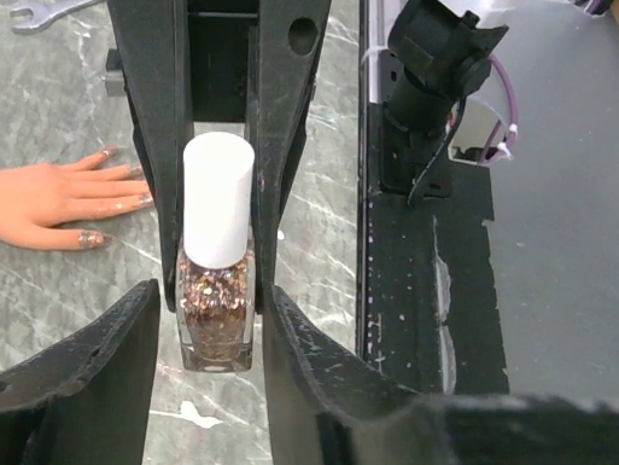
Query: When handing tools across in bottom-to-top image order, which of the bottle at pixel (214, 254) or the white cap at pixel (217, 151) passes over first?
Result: The bottle
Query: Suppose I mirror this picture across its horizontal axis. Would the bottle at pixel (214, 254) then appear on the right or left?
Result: Left
